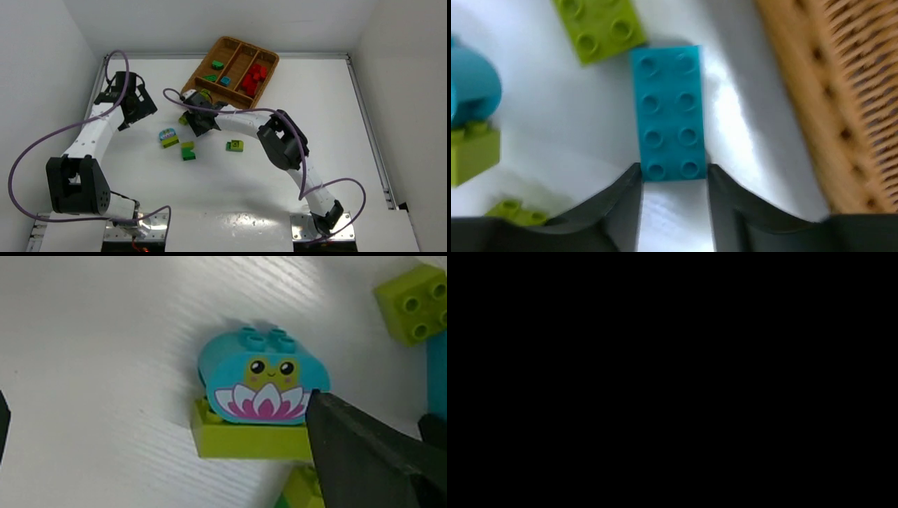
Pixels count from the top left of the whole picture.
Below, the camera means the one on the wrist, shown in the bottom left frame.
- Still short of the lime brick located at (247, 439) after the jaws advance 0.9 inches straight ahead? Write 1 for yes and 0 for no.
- 1
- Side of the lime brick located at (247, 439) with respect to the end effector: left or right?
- I'm going with right.
